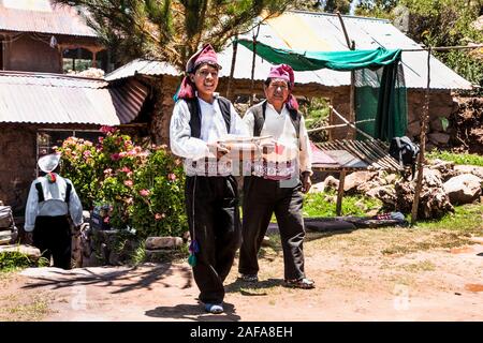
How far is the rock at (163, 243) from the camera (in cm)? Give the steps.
Endpoints: (144, 243), (183, 242)
Actual size ≈ 37.8 cm
Size in the image = √((183 - 144)² + (243 - 242)²) = 39 px
Focal length ≈ 640 px
Distance = focal length × actual size / size in the image = 640 × 37.8 / 39 = 620.3 cm
